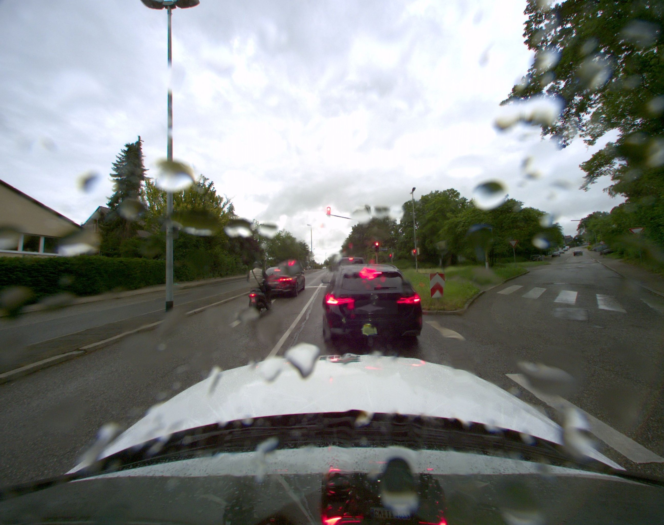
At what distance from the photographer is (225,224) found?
28933 millimetres

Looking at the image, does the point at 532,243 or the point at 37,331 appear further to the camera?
the point at 532,243

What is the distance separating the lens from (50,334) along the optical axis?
607 centimetres

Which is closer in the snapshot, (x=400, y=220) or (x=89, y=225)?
(x=89, y=225)

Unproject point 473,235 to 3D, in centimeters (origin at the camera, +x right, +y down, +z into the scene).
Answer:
(983, -184, 1792)

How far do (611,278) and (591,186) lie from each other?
12320mm

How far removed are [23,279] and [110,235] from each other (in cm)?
1595

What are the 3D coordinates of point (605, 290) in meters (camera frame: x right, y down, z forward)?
(10.91, 1.17, 10.10)

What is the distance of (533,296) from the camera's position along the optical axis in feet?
30.2

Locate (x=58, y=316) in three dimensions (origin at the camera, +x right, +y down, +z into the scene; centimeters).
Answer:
(-1014, 198, 904)

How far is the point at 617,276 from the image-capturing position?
584 inches

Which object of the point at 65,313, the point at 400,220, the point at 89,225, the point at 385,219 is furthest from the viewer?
the point at 385,219

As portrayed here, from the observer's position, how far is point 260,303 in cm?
743

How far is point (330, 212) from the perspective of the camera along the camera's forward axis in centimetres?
1942

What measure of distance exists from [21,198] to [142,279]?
10.4 metres

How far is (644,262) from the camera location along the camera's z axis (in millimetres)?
18024

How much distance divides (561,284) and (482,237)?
4655 mm

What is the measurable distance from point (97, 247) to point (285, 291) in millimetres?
30342

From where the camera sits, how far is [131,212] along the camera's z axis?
82.4 ft

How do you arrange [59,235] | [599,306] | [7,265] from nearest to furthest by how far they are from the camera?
[599,306] → [7,265] → [59,235]

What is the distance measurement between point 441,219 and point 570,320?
125ft

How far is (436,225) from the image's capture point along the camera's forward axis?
138 ft

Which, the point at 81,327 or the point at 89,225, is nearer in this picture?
the point at 81,327
